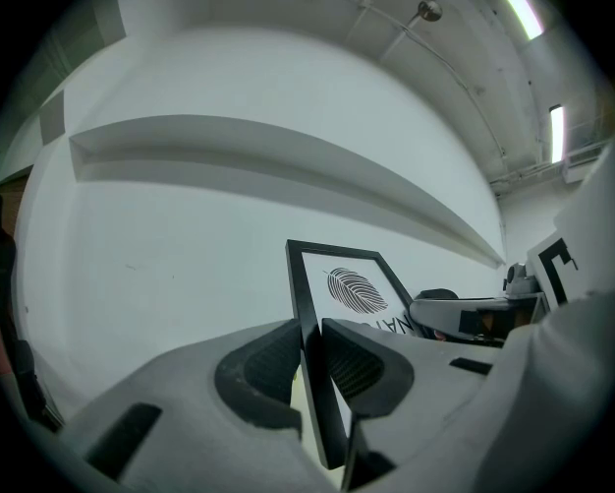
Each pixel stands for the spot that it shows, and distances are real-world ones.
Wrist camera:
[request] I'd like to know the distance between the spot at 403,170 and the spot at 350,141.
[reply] The distance is about 0.251 meters.
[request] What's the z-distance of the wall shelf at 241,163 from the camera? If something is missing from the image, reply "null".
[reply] I'd say 0.448 meters.
